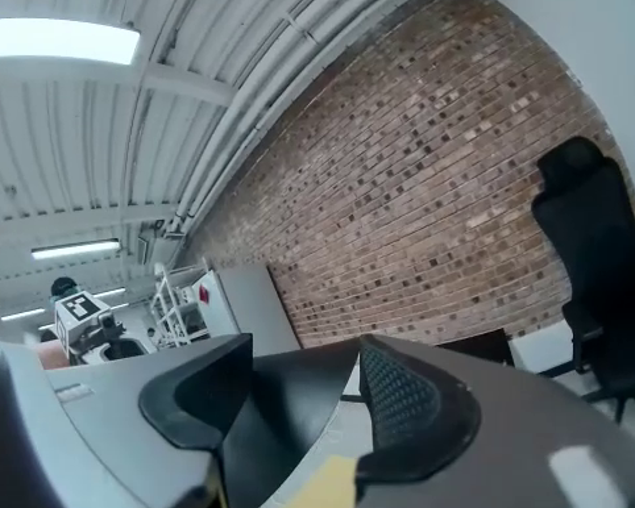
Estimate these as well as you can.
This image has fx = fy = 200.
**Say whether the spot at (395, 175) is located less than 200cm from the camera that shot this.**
yep

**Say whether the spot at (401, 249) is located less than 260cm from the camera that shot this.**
yep

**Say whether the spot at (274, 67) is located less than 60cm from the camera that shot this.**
nope

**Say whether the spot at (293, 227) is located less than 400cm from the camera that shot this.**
yep

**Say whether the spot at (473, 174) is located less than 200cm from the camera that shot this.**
yep

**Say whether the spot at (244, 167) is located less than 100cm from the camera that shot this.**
nope

